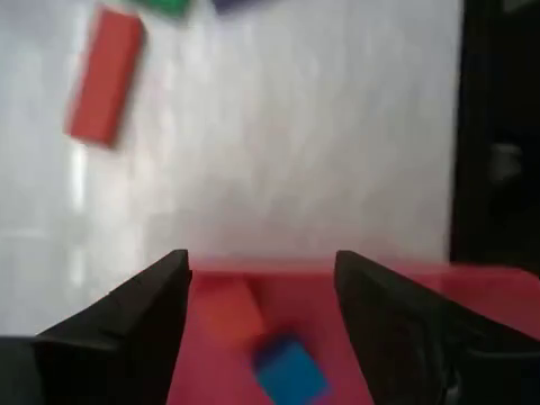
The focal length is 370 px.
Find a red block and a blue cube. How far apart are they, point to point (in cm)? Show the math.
Red block: pixel (116, 43), depth: about 20.5 cm
Blue cube: pixel (290, 378), depth: about 19.5 cm
Offset in the image plane: about 20.9 cm
Depth offset = 20.5 - 19.5 = 1.0 cm
Straight-line distance = sqrt(offset in the image plane^2 + depth offset^2) = sqrt(20.9^2 + 1.0^2) = 20.9 cm
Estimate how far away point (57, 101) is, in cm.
22.0
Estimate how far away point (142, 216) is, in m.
0.22
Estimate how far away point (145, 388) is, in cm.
7.1
